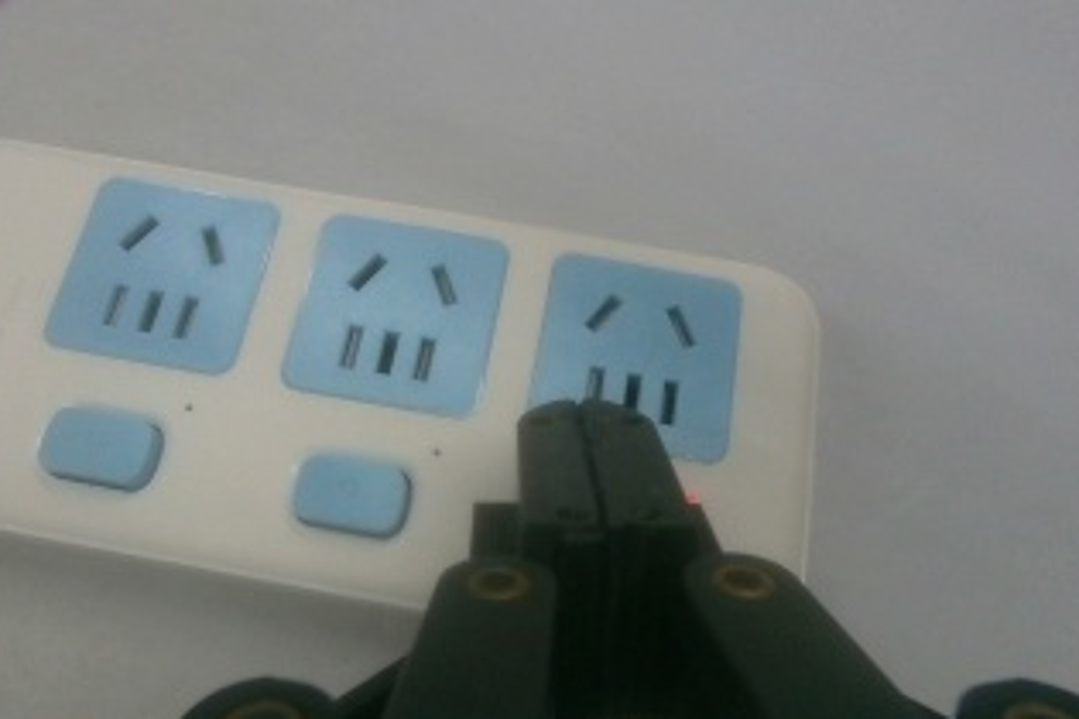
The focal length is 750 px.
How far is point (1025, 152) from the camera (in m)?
0.179
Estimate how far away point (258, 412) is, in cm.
12.2
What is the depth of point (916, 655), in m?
0.145
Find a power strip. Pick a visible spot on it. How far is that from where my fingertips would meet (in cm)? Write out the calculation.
Where the fingertips would meet: at (570, 467), depth ≈ 11.2 cm
Power strip: at (303, 361), depth ≈ 12.5 cm
Ahead = object depth - fingertip depth = 12.5 - 11.2 = 1.3 cm
Right of the fingertips ≈ -4.4 cm
Down from the fingertips ≈ -1.7 cm
Straight-line distance = √(ahead² + right² + down²) = √(1.3² + (-4.4)² + (-1.7)²) = 4.9 cm
